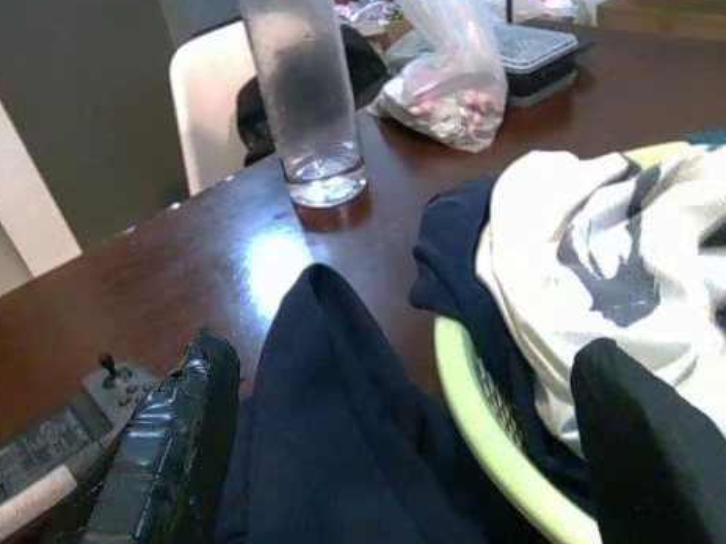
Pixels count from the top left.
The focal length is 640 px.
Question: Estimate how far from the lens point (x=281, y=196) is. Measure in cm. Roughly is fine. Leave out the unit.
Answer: 64

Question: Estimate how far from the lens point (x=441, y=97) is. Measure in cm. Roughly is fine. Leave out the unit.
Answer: 65

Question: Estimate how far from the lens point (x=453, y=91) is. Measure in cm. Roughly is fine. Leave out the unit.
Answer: 65

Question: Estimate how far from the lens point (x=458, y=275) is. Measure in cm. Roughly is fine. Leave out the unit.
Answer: 31

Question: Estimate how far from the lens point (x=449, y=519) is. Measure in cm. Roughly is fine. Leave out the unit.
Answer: 29

